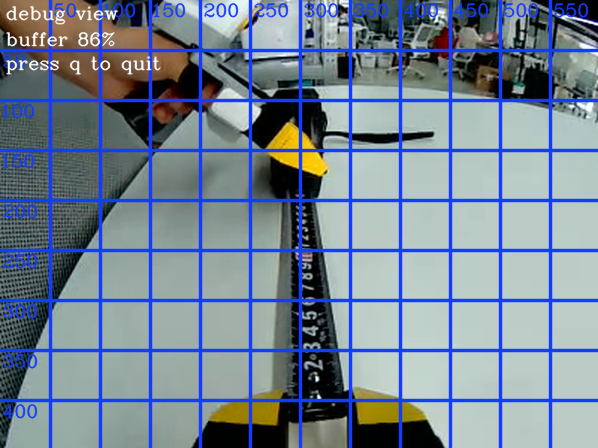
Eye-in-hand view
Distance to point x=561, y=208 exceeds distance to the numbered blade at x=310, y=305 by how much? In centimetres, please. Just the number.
8.9

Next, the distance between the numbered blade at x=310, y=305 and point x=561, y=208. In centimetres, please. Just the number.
29.2

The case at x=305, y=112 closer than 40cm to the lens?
yep

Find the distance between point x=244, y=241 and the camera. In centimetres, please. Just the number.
23.3

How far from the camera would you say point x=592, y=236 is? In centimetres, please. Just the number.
21.2

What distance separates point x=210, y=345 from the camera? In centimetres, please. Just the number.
16.3

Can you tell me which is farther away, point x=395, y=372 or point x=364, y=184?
point x=364, y=184

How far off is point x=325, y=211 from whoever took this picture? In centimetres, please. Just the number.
25.7

